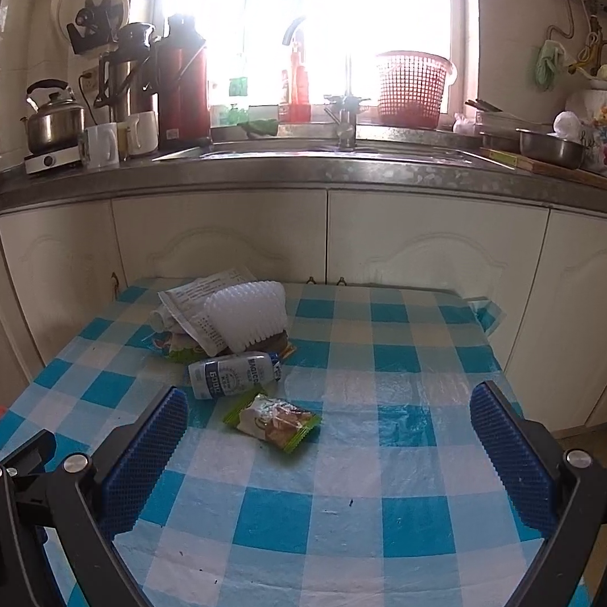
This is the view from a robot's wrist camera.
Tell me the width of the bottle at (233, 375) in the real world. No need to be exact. 0.04 m
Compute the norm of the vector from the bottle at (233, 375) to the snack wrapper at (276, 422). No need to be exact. 0.07 m
